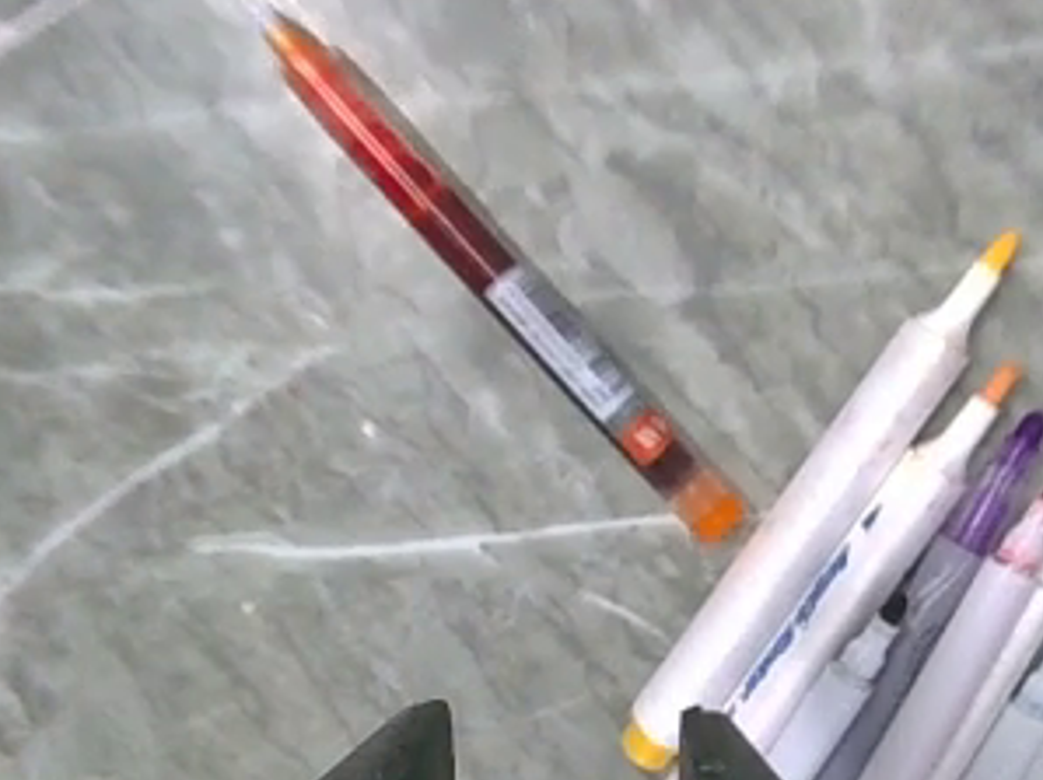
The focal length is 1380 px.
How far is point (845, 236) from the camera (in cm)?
23.3
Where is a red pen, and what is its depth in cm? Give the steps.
Pixel: (477, 260)
Edges: (270, 17), (734, 536)
Size in the image = sqrt((734 - 270)^2 + (536 - 17)^2) = 696 px
True size: about 12.1 cm
Depth = focal length * true size / size in the image = 1380 * 12.1 / 696 = 24.0 cm
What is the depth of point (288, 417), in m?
0.257
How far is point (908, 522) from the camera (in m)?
0.233
